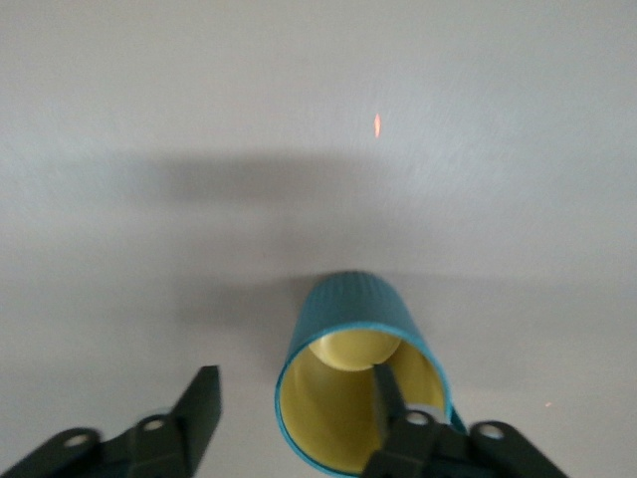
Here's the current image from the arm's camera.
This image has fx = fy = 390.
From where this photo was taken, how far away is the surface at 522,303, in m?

about 0.252m

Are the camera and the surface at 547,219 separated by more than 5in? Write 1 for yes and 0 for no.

1

